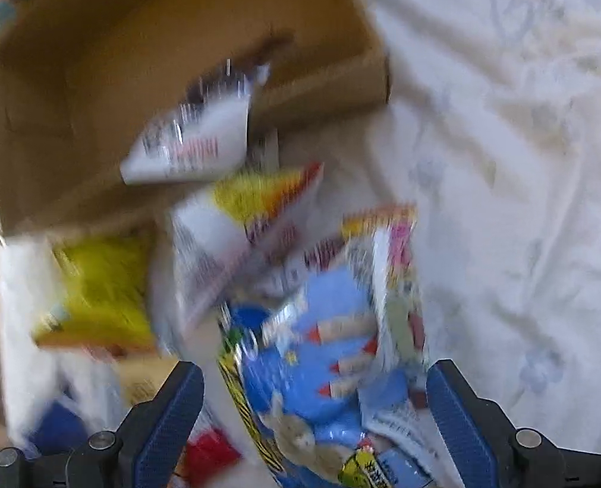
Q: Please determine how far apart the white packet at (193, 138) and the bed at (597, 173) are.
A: Between the white packet at (193, 138) and the bed at (597, 173), the distance is 206 mm.
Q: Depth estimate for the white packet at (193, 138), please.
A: Seen from the camera, the white packet at (193, 138) lies at a depth of 156 mm.
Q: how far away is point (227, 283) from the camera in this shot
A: The depth of point (227, 283) is 166 mm.
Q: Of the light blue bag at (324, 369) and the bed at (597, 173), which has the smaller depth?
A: Of the light blue bag at (324, 369) and the bed at (597, 173), the shallower in depth is the light blue bag.
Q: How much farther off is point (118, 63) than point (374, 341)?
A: The range offset of point (118, 63) beyond point (374, 341) is 162 mm.
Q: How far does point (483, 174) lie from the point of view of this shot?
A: Seen from the camera, point (483, 174) lies at a depth of 177 mm.
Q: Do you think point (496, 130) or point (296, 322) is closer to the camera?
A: For point (496, 130) versus point (296, 322), closer to the camera is point (296, 322).
